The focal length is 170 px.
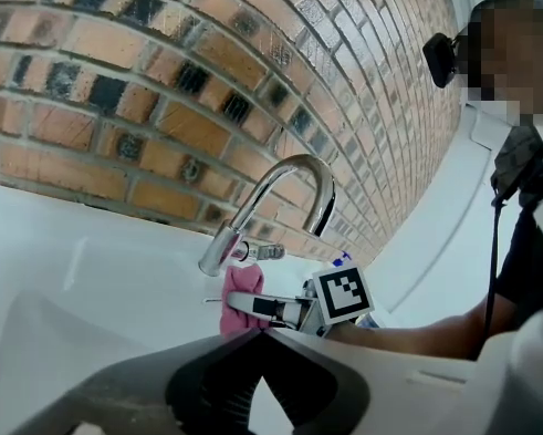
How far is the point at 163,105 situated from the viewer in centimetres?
18.7

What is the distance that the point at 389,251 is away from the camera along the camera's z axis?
1.172 meters

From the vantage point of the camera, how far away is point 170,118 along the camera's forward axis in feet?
0.662

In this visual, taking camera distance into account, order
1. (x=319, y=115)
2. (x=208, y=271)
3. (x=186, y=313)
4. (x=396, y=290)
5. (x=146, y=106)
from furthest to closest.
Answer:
1. (x=396, y=290)
2. (x=319, y=115)
3. (x=208, y=271)
4. (x=186, y=313)
5. (x=146, y=106)

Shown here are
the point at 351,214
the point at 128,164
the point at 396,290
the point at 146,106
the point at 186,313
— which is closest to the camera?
the point at 146,106

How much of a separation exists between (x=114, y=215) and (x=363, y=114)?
583mm

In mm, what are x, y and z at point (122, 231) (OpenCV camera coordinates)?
(-242, 16, 212)

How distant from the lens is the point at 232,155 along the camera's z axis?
0.283m

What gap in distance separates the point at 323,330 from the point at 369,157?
521 mm

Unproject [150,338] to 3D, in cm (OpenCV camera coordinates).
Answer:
(-16.7, 16.4, 16.0)

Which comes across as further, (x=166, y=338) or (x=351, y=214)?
(x=351, y=214)

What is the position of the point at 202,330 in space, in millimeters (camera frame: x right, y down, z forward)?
(-110, 183, 220)

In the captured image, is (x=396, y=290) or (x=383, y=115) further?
(x=396, y=290)

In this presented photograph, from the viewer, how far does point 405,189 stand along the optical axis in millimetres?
815

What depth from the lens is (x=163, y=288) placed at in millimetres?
217

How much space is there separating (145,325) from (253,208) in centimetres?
24.4

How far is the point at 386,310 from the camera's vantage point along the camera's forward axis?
1023mm

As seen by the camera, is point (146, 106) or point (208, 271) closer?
point (146, 106)

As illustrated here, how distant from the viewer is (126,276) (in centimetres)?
18.6

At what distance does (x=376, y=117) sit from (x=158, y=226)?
60.3cm

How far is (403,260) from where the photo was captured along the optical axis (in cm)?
108.9

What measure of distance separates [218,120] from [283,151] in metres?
0.140

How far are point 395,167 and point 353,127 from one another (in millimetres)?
380
